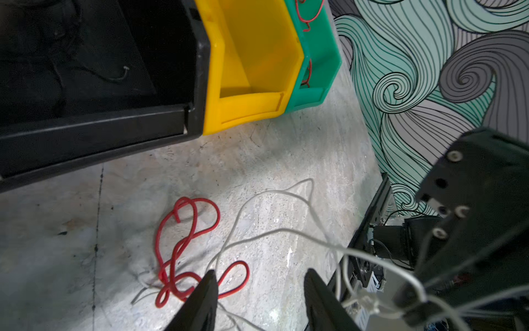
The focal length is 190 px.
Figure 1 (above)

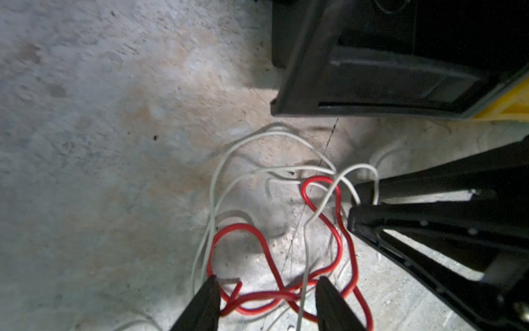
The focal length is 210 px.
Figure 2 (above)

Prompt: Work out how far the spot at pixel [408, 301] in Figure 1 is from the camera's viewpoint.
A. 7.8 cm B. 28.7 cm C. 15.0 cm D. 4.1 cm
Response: A

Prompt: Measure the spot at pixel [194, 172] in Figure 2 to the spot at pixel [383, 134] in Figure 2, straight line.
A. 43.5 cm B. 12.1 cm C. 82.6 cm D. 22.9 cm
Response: B

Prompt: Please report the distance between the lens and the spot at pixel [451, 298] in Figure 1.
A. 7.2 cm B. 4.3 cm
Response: A

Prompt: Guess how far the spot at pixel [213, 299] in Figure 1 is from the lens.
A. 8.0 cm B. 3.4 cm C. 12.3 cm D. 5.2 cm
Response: A

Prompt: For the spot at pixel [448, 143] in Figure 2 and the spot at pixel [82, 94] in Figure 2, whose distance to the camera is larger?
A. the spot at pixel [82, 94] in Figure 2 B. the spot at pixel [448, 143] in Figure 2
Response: B

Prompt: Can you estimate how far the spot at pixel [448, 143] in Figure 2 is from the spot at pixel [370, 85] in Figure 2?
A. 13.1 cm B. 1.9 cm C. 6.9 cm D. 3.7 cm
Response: A

